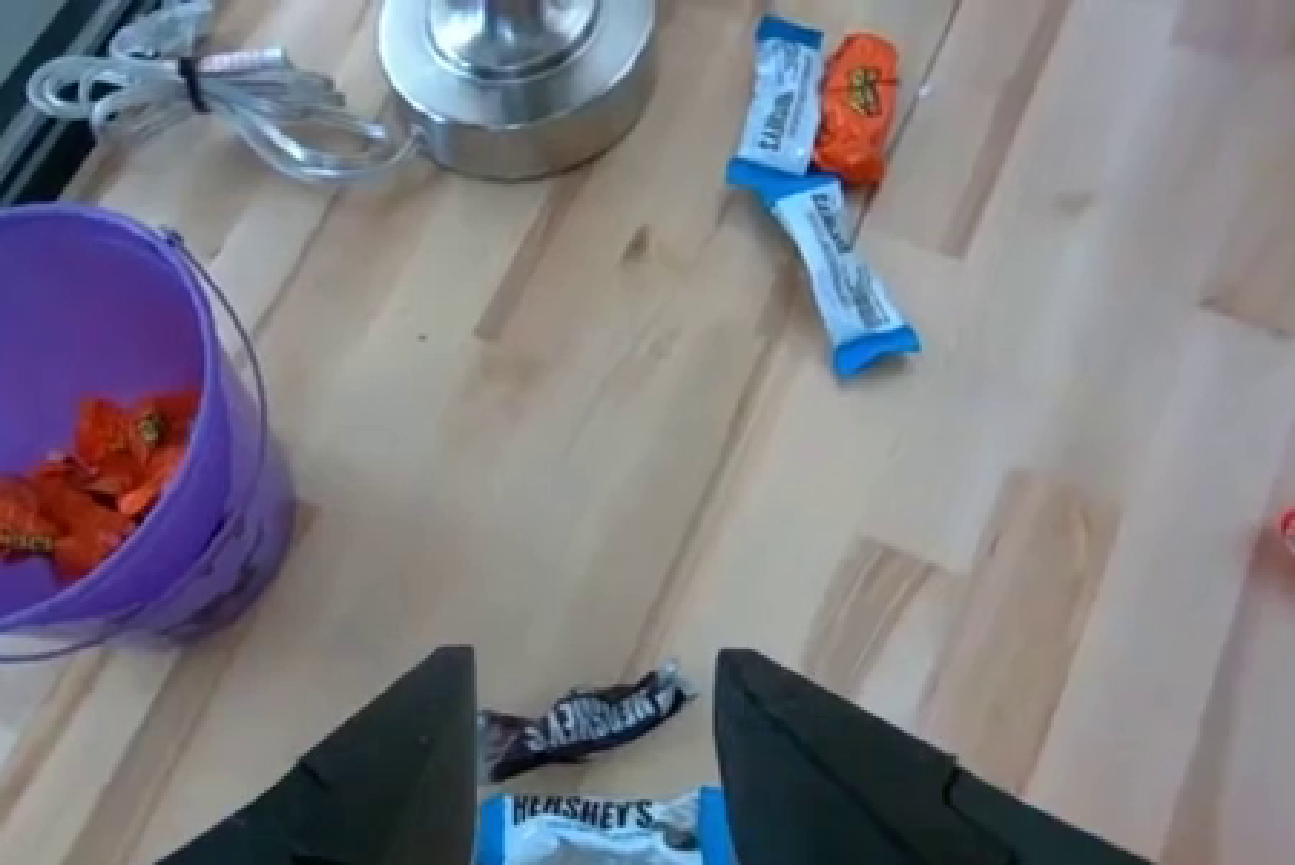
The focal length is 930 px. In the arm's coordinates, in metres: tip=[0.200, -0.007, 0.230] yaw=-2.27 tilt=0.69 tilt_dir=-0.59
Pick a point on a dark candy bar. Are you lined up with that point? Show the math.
Dark candy bar: pixel (587, 714)
Where the gripper would land if lowered straight down: (607, 797)
Error right in the image: about -0.005 m
Error up in the image: about 0.028 m
Image right, in the arm's axes = (cos(yaw), sin(yaw)) = (cos(-2.27), sin(-2.27)) = (-0.644, -0.765)
Image up, in the arm's axes = (-sin(yaw), cos(yaw)) = (0.765, -0.644)
Move = error right * image right + error up * image up = -0.005 * (-0.644, -0.765) + 0.028 * (0.765, -0.644) = (0.025, -0.014) m
Target = tip + move = (0.200, -0.007) + (0.025, -0.014) = (0.225, -0.021) m
Length of the move = sqrt(0.025^2 + (-0.014)^2) = 0.029 m
Lined up (within 0.02 m)? 0.029 >= 0.02, so no
